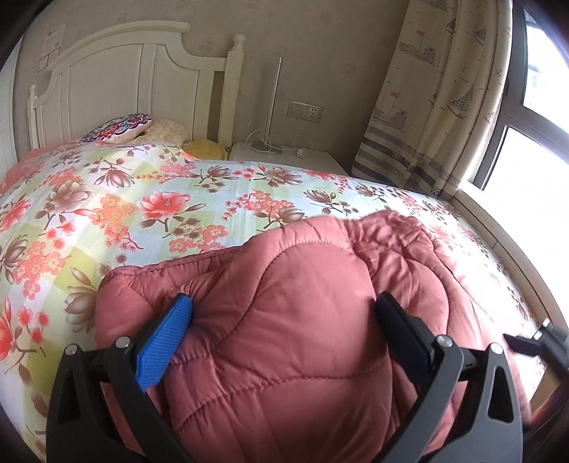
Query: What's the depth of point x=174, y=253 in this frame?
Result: 22.6 centimetres
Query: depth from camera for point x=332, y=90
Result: 92.3 centimetres
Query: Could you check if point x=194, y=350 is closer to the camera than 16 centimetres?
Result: yes
